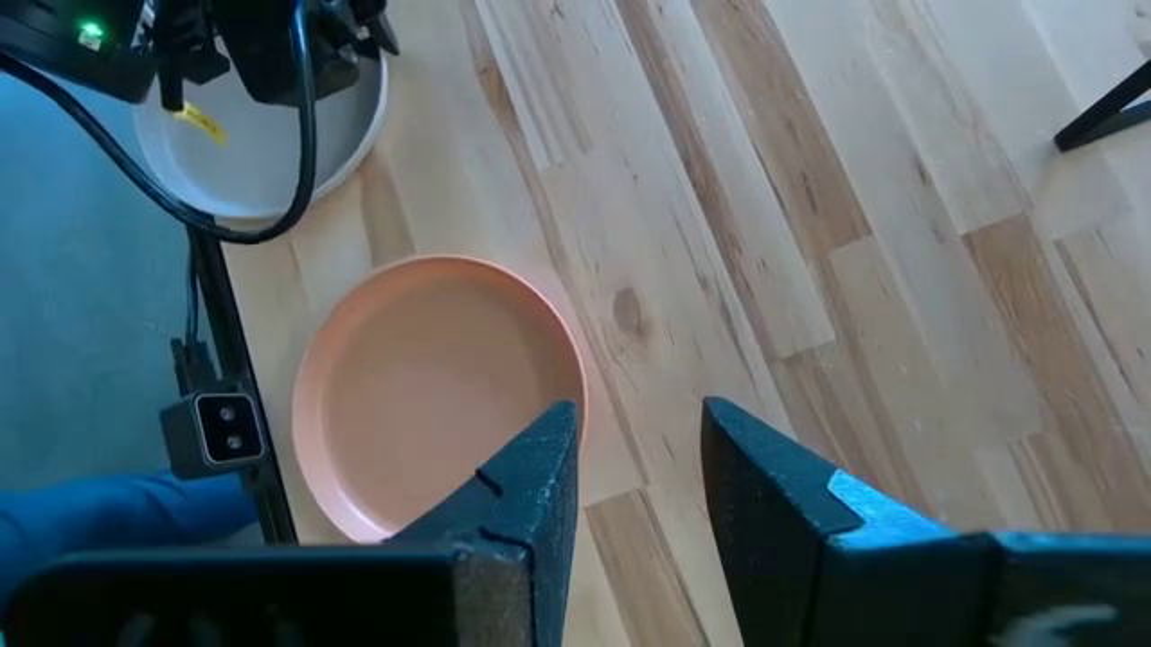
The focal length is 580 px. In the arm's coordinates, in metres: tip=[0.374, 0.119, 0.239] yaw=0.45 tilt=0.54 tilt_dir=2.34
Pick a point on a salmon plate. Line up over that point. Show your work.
Salmon plate: at (441, 405)
Spot straight below the gripper: (681, 418)
Error right in the image ≈ -0.149 m
Error up in the image ≈ 0.008 m
Image right, in the arm's axes = (cos(yaw), sin(yaw)) = (cos(0.45), sin(0.45)) = (0.900, 0.435)
Image up, in the arm's axes = (-sin(yaw), cos(yaw)) = (-0.435, 0.900)
Move = error right * image right + error up * image up = -0.149 * (0.900, 0.435) + 0.008 * (-0.435, 0.900) = (-0.138, -0.058) m
Target = tip + move = (0.374, 0.119) + (-0.138, -0.058) = (0.236, 0.061) m
Distance to move = sqrt((-0.138)^2 + (-0.058)^2) = 0.150 m
Already lined up (within 0.02 m)? 0.150 >= 0.02, so no
